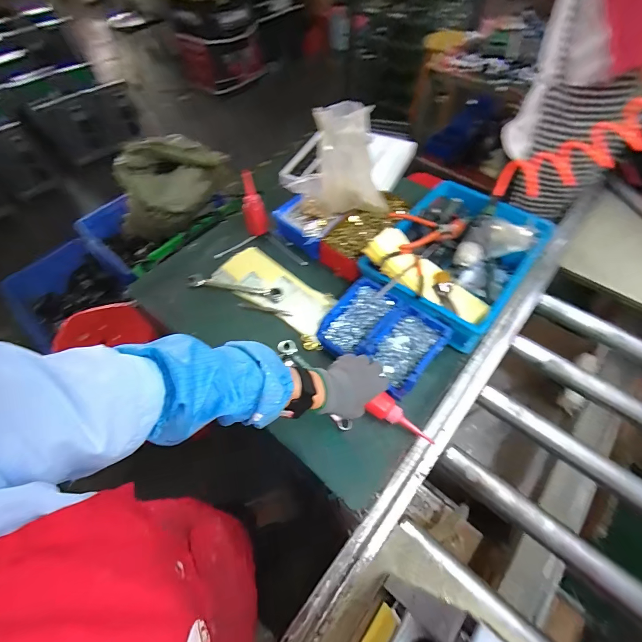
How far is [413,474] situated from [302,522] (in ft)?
2.39

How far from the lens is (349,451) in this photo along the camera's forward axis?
0.57m

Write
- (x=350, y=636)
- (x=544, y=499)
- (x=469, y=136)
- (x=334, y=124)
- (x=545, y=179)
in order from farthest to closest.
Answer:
(x=469, y=136) > (x=545, y=179) > (x=544, y=499) > (x=334, y=124) > (x=350, y=636)

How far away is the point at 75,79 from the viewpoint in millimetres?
2022

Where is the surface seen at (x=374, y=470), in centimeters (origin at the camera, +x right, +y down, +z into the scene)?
(8.6, 24.2, 54.9)

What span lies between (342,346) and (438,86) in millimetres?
1965

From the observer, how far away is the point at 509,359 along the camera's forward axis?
112.3cm

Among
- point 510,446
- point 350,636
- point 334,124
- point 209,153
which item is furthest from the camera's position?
point 209,153

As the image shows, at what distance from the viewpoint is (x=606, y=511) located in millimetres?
787

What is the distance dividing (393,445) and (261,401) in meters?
0.29

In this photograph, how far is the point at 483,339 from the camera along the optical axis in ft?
2.29

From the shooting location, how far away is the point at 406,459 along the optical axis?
1.912ft

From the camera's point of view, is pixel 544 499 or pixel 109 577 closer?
pixel 109 577

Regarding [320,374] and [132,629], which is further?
[320,374]

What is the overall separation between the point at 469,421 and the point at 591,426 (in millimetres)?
442

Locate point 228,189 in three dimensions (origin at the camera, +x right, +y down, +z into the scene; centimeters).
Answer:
(-38.6, -55.0, 138.2)

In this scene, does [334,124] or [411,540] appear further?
[334,124]

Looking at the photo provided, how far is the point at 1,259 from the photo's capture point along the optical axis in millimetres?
1564

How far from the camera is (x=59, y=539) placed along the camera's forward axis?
182 mm

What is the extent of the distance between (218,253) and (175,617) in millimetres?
708

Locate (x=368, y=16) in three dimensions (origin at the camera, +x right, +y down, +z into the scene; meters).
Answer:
(0.276, -1.780, 1.912)

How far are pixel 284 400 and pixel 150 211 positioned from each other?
1234 millimetres

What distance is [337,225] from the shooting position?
79.0cm
